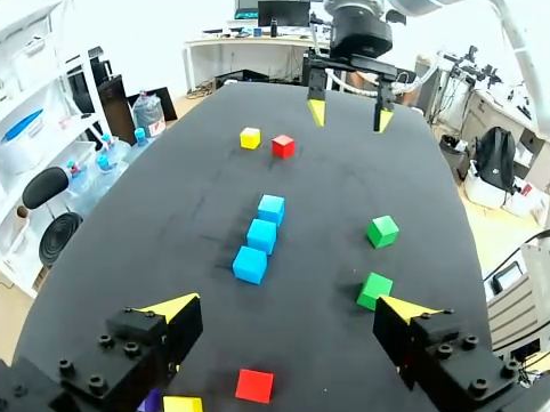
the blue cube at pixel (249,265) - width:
0.035 metres
